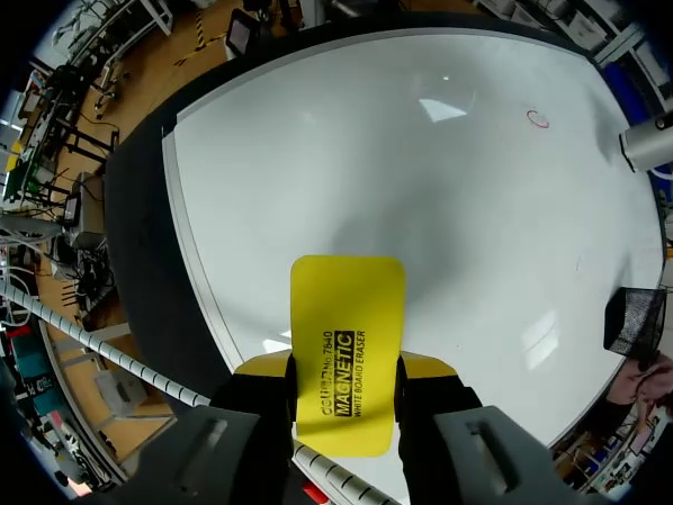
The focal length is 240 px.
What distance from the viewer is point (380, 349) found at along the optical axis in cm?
8.7

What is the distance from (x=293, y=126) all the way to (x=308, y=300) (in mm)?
148

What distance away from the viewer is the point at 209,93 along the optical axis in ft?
0.59

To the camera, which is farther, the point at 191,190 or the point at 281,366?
the point at 191,190

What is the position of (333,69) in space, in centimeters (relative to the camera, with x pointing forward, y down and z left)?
(17.2, -17.0, 0.5)

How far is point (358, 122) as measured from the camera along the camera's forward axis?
16.9cm

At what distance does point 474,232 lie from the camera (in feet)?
0.53

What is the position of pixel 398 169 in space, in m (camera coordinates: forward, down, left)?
(0.165, -0.062, -0.046)

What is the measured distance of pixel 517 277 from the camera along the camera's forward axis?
15.6cm

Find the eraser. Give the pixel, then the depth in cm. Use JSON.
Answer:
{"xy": [347, 352], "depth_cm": 8.7}

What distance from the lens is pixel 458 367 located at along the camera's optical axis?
0.16m

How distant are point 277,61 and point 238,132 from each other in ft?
0.30

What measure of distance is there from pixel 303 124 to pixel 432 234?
13.3 centimetres

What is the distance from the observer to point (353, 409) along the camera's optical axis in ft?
0.28

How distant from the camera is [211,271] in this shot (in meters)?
0.17

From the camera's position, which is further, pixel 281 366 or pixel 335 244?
pixel 335 244
